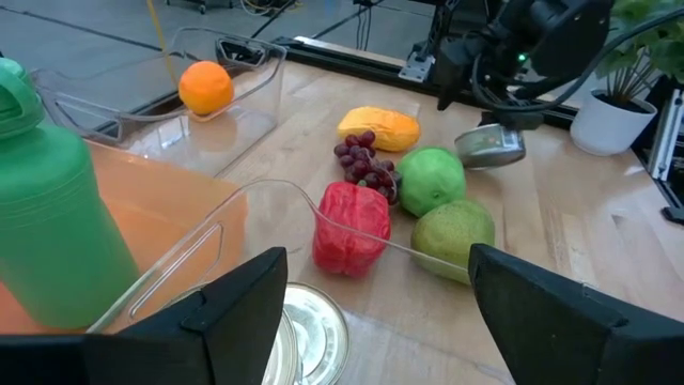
Query: how about the point at (x=224, y=40), is it farther than 300 mm from the camera
Result: yes
Query: Tell me whether the point at (x=558, y=330) is closer to the camera than the point at (x=491, y=178).
Result: yes
Query: the depth at the point at (x=175, y=70)? [mm]
Result: about 532 mm
Query: Depth estimate for the point at (x=438, y=283), please. [mm]
Result: about 327 mm
Query: The point at (x=440, y=178) or the point at (x=555, y=298), which one's closer?
Result: the point at (x=555, y=298)
Query: Estimate the real-world distance between the point at (x=555, y=298) and the point at (x=175, y=70). [mm]
Result: about 595 mm
